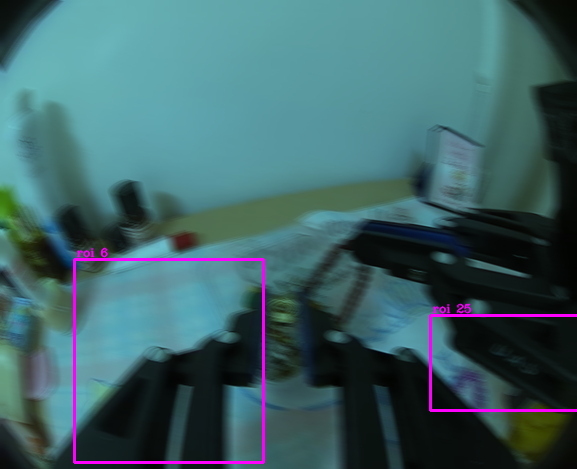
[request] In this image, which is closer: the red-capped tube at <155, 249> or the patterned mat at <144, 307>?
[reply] The patterned mat.
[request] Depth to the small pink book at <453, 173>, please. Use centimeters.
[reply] Approximately 31.4 centimeters.
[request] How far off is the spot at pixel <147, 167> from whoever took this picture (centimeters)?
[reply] Approximately 22.8 centimeters.
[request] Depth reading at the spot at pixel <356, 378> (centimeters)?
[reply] Approximately 5.6 centimeters.
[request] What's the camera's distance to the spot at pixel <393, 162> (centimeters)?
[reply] Approximately 41.3 centimeters.
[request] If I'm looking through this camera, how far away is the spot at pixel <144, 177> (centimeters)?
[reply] Approximately 23.4 centimeters.
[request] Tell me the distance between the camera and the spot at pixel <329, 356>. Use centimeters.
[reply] Approximately 7.1 centimeters.
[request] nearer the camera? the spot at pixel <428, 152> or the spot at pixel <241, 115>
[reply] The spot at pixel <241, 115>.
